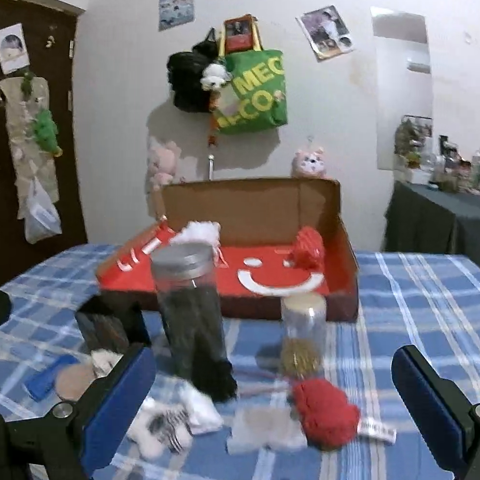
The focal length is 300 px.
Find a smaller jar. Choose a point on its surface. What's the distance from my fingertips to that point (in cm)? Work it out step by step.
Where the fingertips would meet: at (274, 345), depth ≈ 12.9 cm
Smaller jar: at (299, 357), depth ≈ 26.5 cm
Ahead = object depth - fingertip depth = 26.5 - 12.9 = 13.6 cm
Right of the fingertips ≈ 2.5 cm
Down from the fingertips ≈ 5.0 cm
Distance = √(ahead² + right² + down²) = √(13.6² + 2.5² + 5.0²) = 14.7 cm
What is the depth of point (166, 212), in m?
0.596
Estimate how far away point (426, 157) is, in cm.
125.8
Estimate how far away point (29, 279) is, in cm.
48.6
